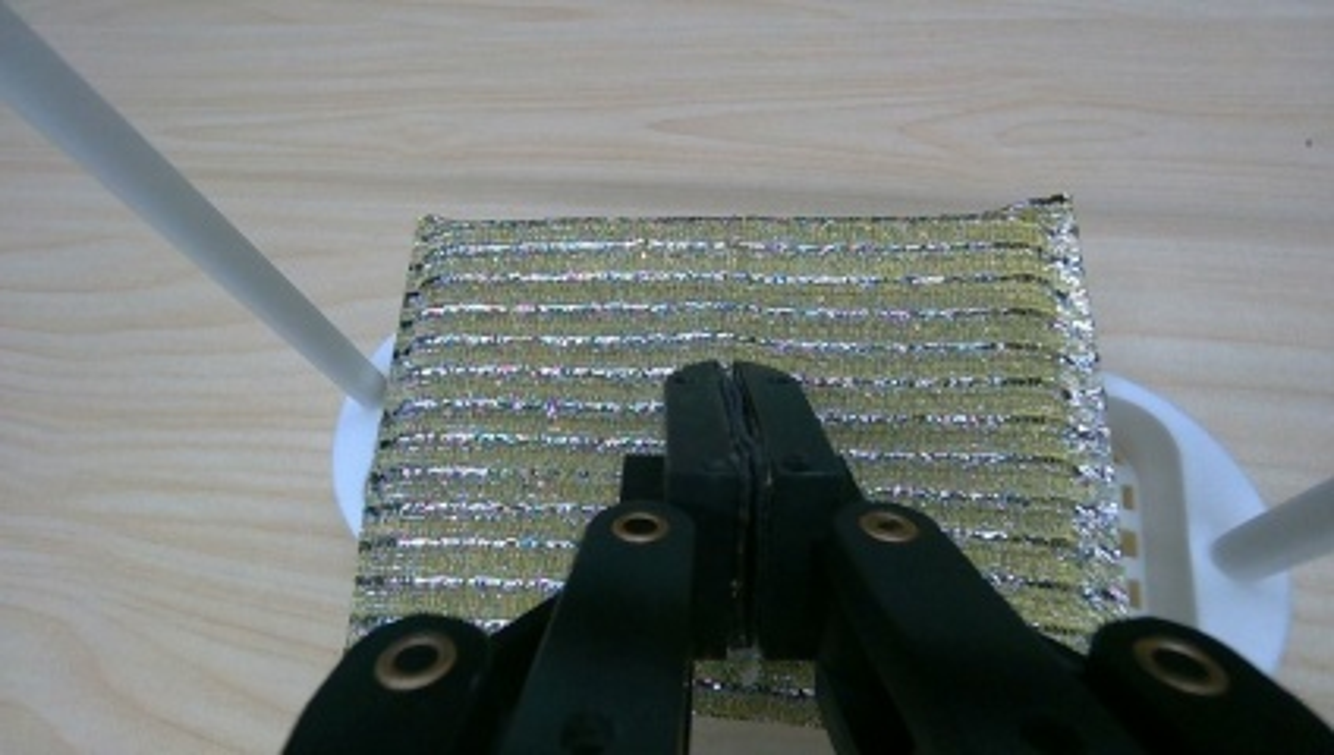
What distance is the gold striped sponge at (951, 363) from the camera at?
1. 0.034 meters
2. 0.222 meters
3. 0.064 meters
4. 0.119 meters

4

